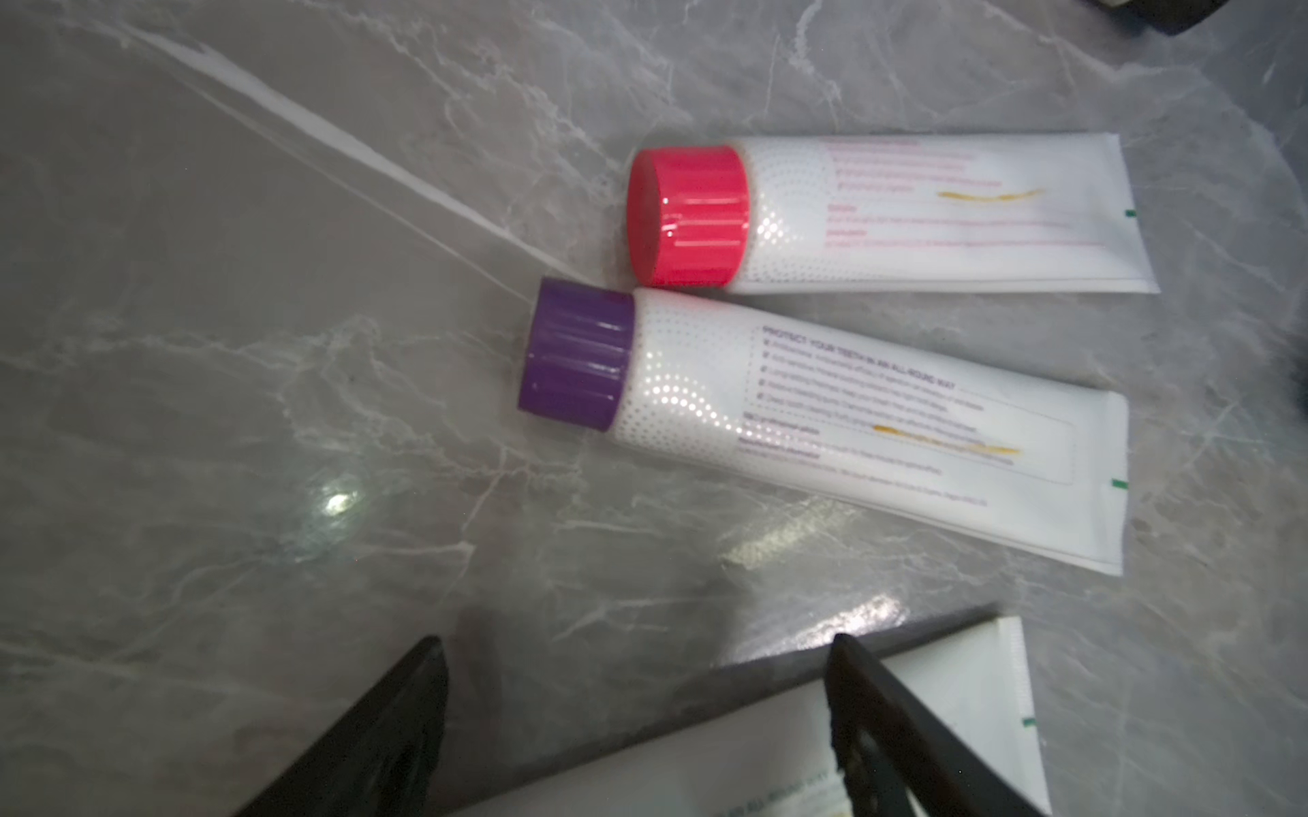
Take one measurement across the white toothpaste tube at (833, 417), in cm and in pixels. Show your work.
True span ≈ 3.3 cm
Edge pixels: (816, 492), (853, 334)
Span in the image = √((853 − 816)² + (492 − 334)²) = 162 px
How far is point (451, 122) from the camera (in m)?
0.11
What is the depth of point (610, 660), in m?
0.11
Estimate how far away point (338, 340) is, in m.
0.10
